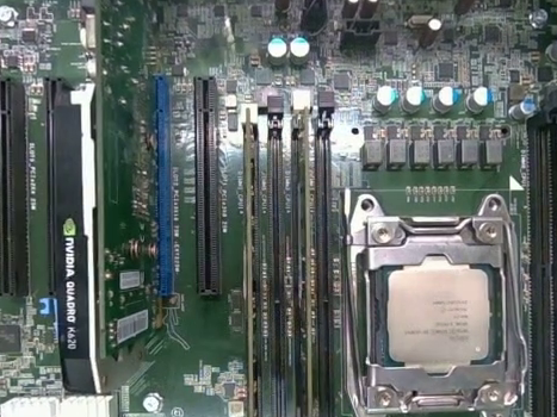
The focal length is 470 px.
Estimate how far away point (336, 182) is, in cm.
20.3
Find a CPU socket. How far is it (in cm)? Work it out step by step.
Location: (437, 312)
Edges: (434, 216), (434, 411)
Size in the image = 411 - 216 = 195 px
True size ≈ 8.3 cm
Distance = focal length · true size / size in the image = 470 · 8.3 / 195 = 20.0 cm
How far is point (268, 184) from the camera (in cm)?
20.1
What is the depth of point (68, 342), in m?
0.13
